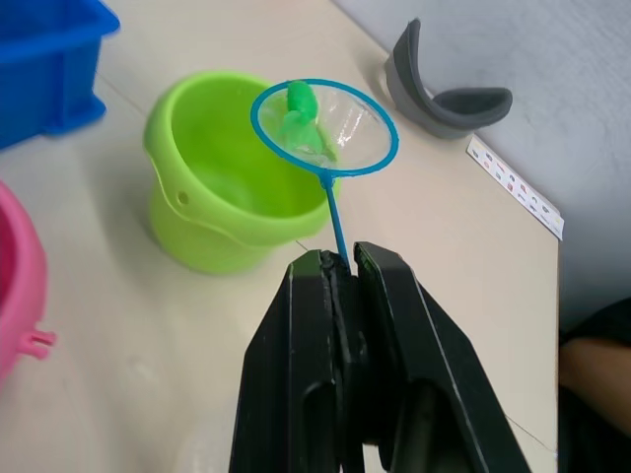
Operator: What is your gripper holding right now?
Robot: My gripper is holding the thin handle of a small net with a round rim.
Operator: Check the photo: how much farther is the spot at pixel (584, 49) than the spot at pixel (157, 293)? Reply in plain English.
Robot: Estimated 27.2 cm.
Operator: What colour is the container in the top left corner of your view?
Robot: The container in the top left corner is blue.
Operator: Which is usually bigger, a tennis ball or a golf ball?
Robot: A tennis ball is usually bigger than a golf ball.
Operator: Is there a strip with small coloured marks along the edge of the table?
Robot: Yes, a white strip with small coloured marks is on the table's edge.
